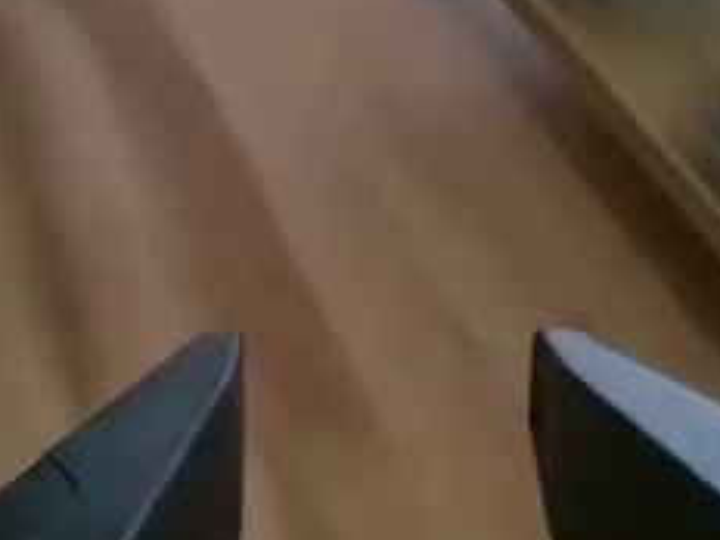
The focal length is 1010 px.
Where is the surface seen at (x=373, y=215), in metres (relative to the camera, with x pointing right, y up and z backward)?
(0.005, 0.020, -0.367)

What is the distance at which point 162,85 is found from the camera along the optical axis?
0.393 metres

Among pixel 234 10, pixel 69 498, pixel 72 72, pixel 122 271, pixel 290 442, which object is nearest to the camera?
pixel 69 498

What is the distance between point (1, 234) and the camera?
0.327m

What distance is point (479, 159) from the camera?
398 millimetres

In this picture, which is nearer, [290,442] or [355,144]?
[290,442]

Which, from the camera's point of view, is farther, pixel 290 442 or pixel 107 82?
pixel 107 82

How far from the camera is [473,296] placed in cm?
34.9

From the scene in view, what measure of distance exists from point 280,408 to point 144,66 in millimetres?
167

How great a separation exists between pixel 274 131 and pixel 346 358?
0.355 ft

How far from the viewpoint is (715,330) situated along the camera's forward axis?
14.16 inches

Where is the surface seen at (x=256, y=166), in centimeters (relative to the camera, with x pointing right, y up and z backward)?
(-3.9, 3.9, -37.2)

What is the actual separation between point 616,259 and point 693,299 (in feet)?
0.099

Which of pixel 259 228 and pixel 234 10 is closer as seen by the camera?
pixel 259 228

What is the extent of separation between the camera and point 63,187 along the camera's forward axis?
0.346 m

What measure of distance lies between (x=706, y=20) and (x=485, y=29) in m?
0.098

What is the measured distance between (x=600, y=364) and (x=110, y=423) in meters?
0.045

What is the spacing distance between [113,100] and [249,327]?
0.118 m

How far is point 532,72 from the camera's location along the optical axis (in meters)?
0.444

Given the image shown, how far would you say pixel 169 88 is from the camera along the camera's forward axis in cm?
39.3

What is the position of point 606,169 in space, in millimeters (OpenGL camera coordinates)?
(98, 41, -408)

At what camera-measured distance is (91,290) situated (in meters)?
0.320

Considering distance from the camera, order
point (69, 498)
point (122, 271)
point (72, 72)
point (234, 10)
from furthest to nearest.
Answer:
point (234, 10) → point (72, 72) → point (122, 271) → point (69, 498)
